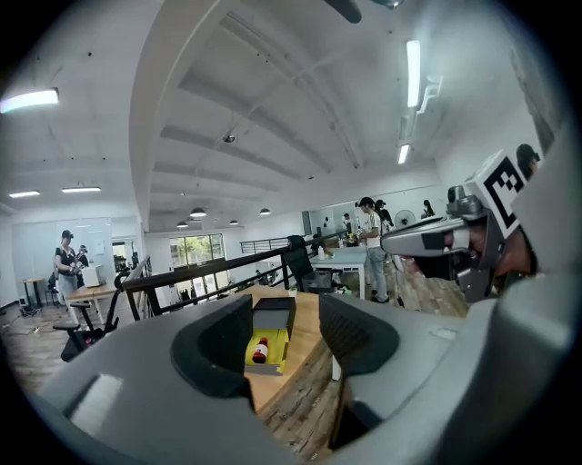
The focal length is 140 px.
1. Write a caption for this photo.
A gripper's view of a bright, white-walled workspace with people standing at tables and a yellow-lined box on a wooden surface.
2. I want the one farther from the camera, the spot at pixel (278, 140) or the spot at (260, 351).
the spot at pixel (278, 140)
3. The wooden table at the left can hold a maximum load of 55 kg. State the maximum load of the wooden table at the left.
The wooden table at the left can hold a maximum load of 55 kg.
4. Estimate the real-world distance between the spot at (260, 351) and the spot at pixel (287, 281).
1.40m
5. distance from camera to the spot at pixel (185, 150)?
2.89m
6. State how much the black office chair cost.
Can't tell from the photo.
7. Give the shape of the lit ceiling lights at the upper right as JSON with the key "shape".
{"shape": "long and narrow, like a tube"}
